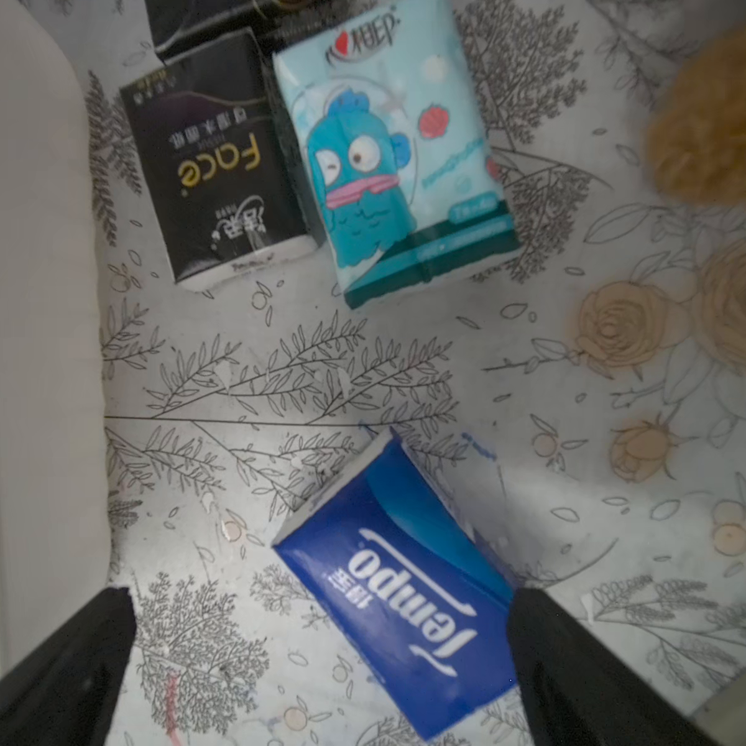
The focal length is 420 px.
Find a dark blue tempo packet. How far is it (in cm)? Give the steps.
Location: (373, 545)
Opposite edges: (347, 638), (471, 541)
Size in pixels = sqrt((471 - 347)^2 + (638 - 541)^2) = 157 px
Physical size: about 4.8 cm
Depth = focal length * physical size / size in pixels = 420 * 4.8 / 157 = 12.8 cm
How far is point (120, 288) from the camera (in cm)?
16.3
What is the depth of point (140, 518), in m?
0.17
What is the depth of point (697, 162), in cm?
11.5
